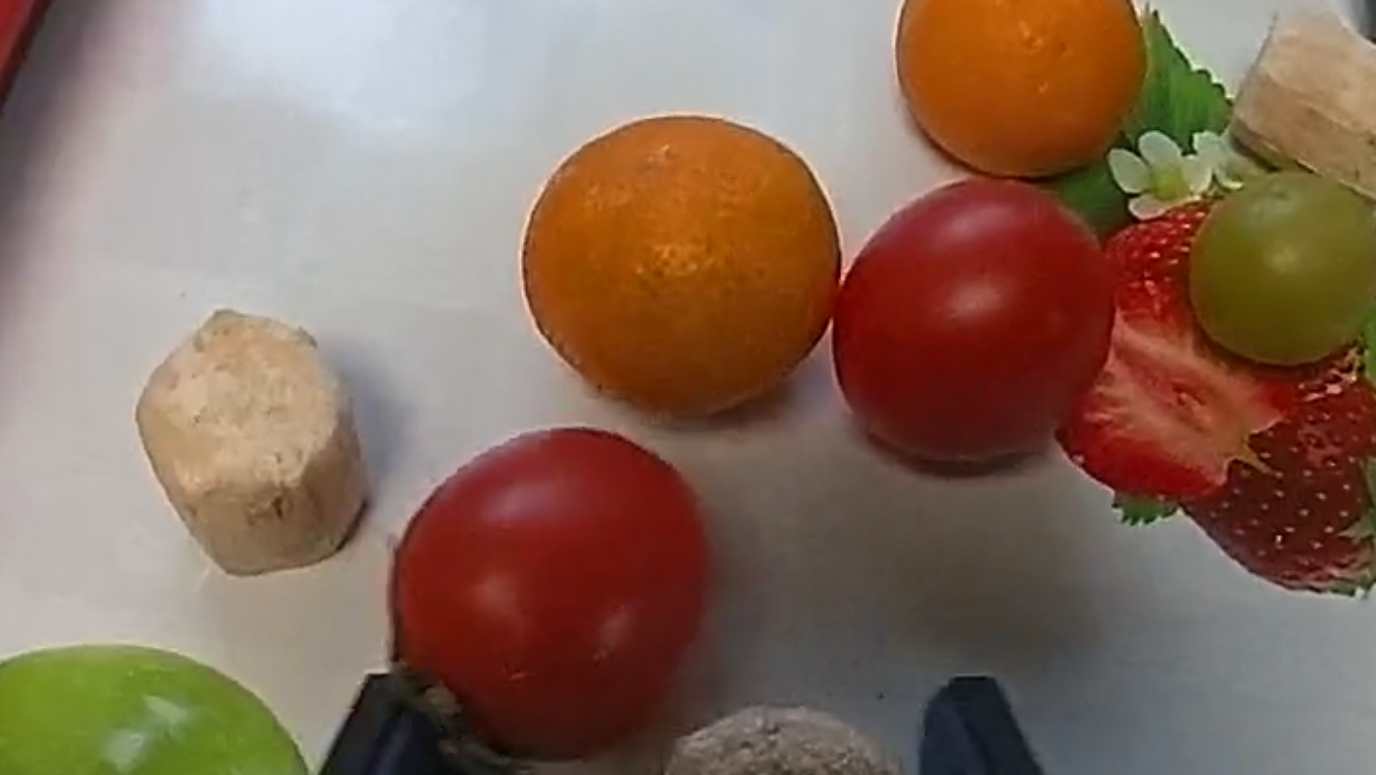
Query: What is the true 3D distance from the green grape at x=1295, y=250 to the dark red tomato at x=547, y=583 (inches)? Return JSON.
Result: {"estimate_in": 4.0}
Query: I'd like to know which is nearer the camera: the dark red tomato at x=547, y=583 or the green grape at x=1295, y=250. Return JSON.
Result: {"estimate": "dark red tomato"}
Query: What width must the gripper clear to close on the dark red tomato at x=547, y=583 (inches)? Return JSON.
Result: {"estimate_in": 1.1}
